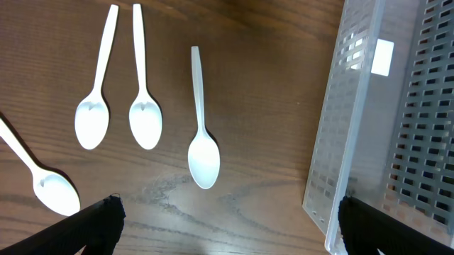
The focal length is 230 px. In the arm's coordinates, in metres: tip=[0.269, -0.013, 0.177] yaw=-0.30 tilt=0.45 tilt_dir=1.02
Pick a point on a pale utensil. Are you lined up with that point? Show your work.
Pale utensil: at (203, 159)
Where the gripper would land: (210, 152)
Error right in the image ≈ -0.008 m
Error up in the image ≈ -0.008 m
Image right, in the arm's axes = (cos(yaw), sin(yaw)) = (cos(-0.30), sin(-0.30)) = (0.955, -0.296)
Image up, in the arm's axes = (-sin(yaw), cos(yaw)) = (0.296, 0.955)
Move = error right × image right + error up × image up = -0.008 × (0.955, -0.296) + (-0.008) × (0.296, 0.955) = (-0.010, -0.005) m
Target = tip + move = (0.269, -0.013) + (-0.010, -0.005) = (0.259, -0.018) m
Distance to move = √((-0.010)² + (-0.005)²) = 0.011 m
Lined up (within 0.02 m)? 0.011 < 0.02, so yes
